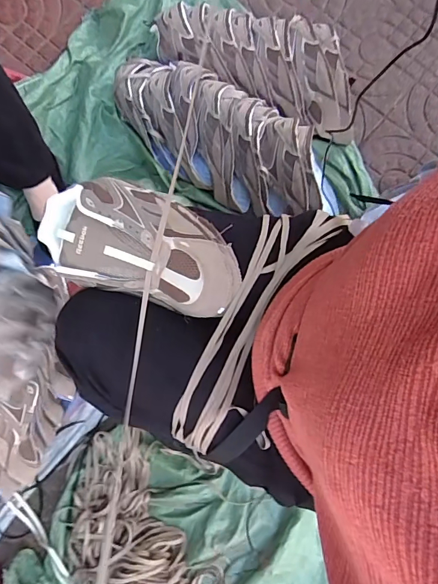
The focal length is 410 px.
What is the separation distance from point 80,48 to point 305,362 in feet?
3.149

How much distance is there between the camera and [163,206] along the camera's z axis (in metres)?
0.530

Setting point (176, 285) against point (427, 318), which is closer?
point (427, 318)

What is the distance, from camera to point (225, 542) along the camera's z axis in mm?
797

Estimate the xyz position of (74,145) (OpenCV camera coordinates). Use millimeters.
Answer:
(-323, -330, 920)

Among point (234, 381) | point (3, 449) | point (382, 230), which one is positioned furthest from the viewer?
point (3, 449)

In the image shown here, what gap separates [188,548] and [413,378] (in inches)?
29.64

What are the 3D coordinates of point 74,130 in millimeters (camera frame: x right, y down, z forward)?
(-323, -361, 915)

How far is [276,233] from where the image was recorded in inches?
20.57

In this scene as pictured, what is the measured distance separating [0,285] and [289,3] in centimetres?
94.9

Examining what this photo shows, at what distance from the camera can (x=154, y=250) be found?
49.9 cm

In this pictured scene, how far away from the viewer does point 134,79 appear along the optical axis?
813 millimetres

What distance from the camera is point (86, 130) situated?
911 millimetres

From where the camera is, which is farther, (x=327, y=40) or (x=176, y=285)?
(x=327, y=40)

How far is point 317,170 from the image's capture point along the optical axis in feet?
3.030

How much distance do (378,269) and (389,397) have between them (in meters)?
0.086

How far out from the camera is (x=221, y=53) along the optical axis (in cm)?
84.4

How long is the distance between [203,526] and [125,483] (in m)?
0.178

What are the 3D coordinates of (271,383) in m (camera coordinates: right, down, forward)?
(0.056, 0.096, 0.429)

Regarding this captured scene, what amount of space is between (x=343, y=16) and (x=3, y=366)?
1.071 metres

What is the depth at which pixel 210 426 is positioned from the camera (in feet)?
1.576

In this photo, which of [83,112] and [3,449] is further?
[83,112]

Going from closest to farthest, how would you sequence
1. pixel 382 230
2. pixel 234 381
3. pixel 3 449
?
pixel 382 230 → pixel 234 381 → pixel 3 449
